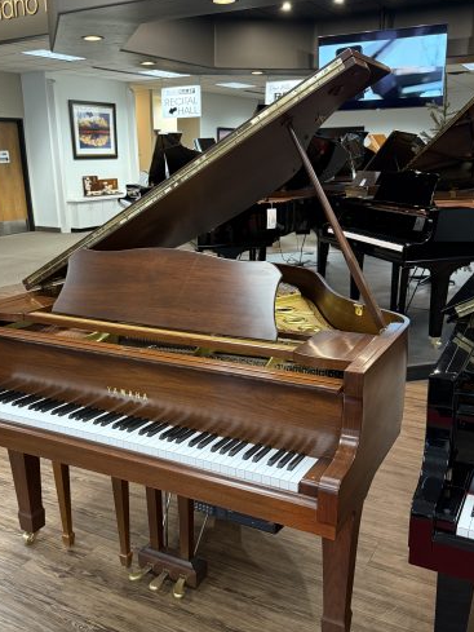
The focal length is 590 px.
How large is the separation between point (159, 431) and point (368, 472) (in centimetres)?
61

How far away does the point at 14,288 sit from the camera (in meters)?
3.61

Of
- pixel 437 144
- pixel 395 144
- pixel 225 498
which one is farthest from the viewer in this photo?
pixel 395 144

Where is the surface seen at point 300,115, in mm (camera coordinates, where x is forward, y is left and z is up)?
(1967, -202, 642)

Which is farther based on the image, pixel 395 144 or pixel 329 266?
pixel 329 266

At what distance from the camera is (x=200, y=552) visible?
237 centimetres

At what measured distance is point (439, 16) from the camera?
306 inches

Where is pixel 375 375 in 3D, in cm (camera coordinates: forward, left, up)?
(158, -36, -16)

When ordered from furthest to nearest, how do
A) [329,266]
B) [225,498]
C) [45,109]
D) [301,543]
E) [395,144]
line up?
1. [45,109]
2. [329,266]
3. [395,144]
4. [301,543]
5. [225,498]

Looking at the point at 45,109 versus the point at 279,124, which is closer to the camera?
the point at 279,124

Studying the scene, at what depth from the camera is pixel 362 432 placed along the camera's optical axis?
1515 mm

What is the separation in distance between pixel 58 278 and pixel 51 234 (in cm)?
1011

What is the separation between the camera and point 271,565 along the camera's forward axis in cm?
230

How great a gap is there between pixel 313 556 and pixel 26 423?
4.14 ft

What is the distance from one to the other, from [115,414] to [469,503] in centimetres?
106

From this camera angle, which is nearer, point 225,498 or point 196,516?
point 225,498

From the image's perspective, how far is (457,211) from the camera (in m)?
4.55

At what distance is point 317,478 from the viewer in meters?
1.46

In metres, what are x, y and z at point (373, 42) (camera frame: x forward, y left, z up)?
(7.01, -1.54, 3.09)

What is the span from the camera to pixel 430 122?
1607 cm

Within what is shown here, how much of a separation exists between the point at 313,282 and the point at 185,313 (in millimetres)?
743

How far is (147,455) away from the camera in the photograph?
1.68 m

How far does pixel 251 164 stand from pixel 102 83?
11641 mm
